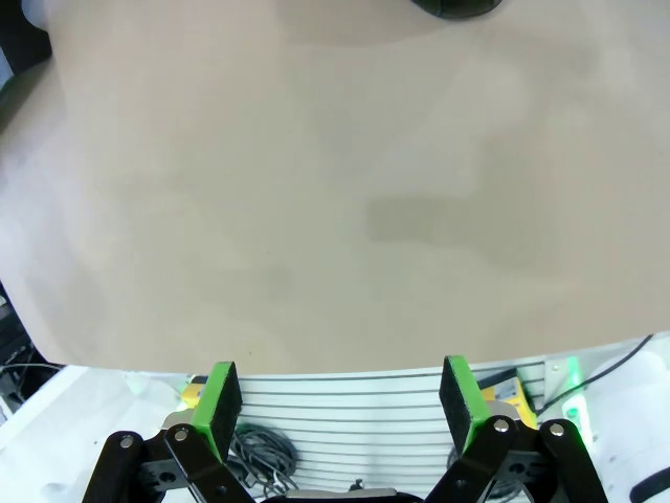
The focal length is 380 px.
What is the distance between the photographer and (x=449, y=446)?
1.785 ft

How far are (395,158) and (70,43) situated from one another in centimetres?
36.1

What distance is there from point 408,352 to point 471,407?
22.2 cm

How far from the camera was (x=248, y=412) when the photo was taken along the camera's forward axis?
0.66 meters

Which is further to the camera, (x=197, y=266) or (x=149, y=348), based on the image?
(x=149, y=348)

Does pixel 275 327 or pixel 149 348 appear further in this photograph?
pixel 149 348

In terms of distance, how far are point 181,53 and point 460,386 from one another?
0.997ft

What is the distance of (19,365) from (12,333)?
0.49 metres

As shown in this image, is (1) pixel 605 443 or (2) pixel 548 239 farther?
(1) pixel 605 443

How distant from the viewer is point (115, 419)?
61.0cm

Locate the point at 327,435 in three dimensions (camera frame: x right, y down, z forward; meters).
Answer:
(-0.014, 0.308, 0.615)

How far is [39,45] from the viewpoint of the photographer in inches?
10.90

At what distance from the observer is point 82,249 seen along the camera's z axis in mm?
404

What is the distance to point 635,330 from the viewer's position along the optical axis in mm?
240

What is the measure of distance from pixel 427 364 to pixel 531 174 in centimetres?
18.0

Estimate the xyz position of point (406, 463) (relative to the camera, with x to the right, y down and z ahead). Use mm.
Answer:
(125, 357, 590)

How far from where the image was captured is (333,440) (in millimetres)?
617

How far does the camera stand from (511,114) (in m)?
0.21

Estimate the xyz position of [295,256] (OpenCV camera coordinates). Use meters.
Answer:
(-0.032, -0.002, 0.309)

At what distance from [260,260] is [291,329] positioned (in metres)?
0.07

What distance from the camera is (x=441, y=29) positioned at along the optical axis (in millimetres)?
204

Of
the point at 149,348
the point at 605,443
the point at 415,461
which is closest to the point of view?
the point at 605,443

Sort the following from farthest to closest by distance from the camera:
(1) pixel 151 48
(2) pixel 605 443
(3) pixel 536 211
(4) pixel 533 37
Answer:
(2) pixel 605 443 → (1) pixel 151 48 → (3) pixel 536 211 → (4) pixel 533 37
